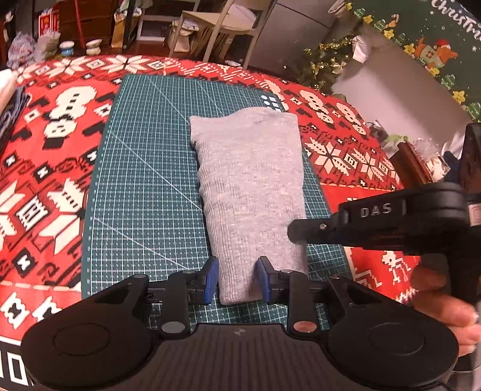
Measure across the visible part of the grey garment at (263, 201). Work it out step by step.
Physical size ≈ 10.1 cm
Edge pixels: (203, 211), (303, 195)
Apparent size = √((303 − 203)² + (211 − 195)²) = 101 px
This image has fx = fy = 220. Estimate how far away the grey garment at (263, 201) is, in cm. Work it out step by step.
Distance = focal length × physical size ÷ apparent size = 220 × 10.1 ÷ 101 = 22.0 cm
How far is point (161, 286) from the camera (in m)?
0.09
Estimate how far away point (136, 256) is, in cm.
18.1
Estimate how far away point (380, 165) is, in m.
0.44
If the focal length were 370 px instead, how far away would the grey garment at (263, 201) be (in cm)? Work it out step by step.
Distance = focal length × physical size ÷ apparent size = 370 × 10.1 ÷ 101 = 37.0 cm
